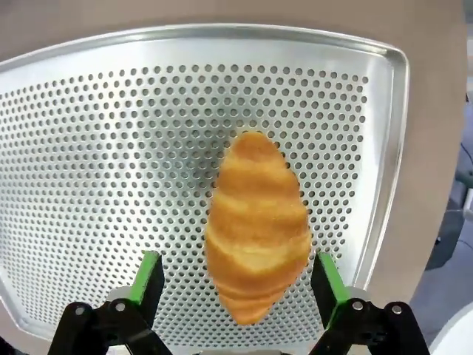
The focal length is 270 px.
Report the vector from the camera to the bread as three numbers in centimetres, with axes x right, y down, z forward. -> (1.1, 2.7, 14.4)
